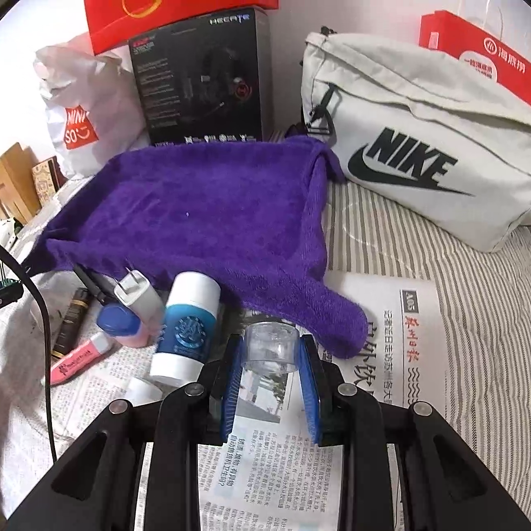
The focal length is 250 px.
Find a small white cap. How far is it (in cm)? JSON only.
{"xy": [194, 288], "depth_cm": 16.2}
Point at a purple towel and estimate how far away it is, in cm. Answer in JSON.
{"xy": [235, 213], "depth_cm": 25.2}
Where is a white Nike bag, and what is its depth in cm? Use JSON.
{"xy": [413, 124], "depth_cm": 18.4}
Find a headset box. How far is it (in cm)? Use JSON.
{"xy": [203, 72], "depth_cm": 26.5}
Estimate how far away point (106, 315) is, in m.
0.150
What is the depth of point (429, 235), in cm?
23.4
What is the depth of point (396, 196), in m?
0.250
